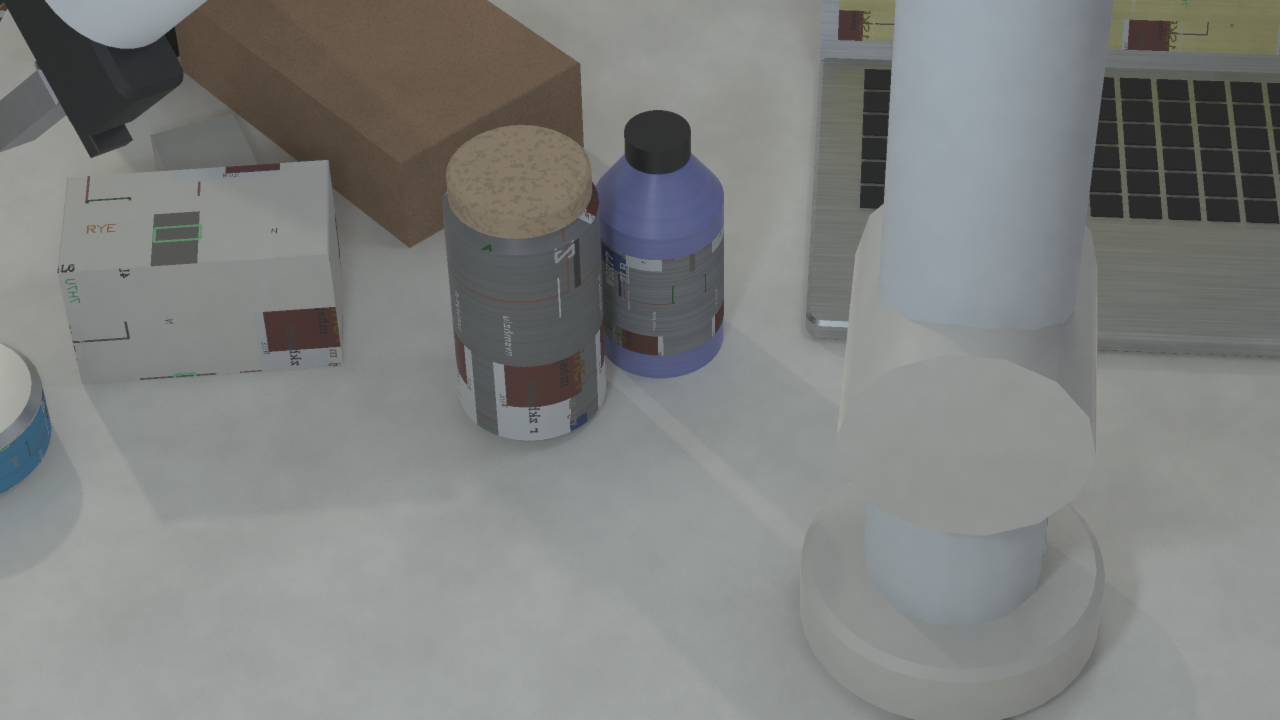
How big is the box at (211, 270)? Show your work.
True size ≈ 12.9 cm
Edges: (59, 281), (340, 262)
Apparent size = √((340 - 59)² + (281 - 262)²) = 282 px
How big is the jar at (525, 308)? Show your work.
True size ≈ 14.8 cm
Edges: (516, 125), (533, 439)
Apparent size = √((533 - 516)² + (439 - 125)²) = 314 px
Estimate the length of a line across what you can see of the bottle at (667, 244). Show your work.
True size ≈ 5.6 cm
Edges: (601, 244), (723, 244)
Apparent size = 723 - 601 = 122 px
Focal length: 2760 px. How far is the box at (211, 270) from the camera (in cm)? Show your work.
Distance = focal length · true size / apparent size = 2760 · 12.9 / 282 = 126.3 cm
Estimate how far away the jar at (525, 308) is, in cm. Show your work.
Distance = focal length · true size / apparent size = 2760 · 14.8 / 314 = 130.1 cm
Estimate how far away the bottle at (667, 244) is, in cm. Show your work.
Distance = focal length · true size / apparent size = 2760 · 5.6 / 122 = 126.7 cm
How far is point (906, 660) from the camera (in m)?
1.134
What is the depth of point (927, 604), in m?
1.141
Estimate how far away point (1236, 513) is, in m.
1.237
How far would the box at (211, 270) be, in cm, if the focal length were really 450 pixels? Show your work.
Distance = focal length · true size / apparent size = 450 · 12.9 / 282 = 20.6 cm
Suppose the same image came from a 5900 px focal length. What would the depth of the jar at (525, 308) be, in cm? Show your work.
Distance = focal length · true size / apparent size = 5900 · 14.8 / 314 = 278.1 cm
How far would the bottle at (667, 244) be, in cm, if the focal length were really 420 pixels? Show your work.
Distance = focal length · true size / apparent size = 420 · 5.6 / 122 = 19.3 cm
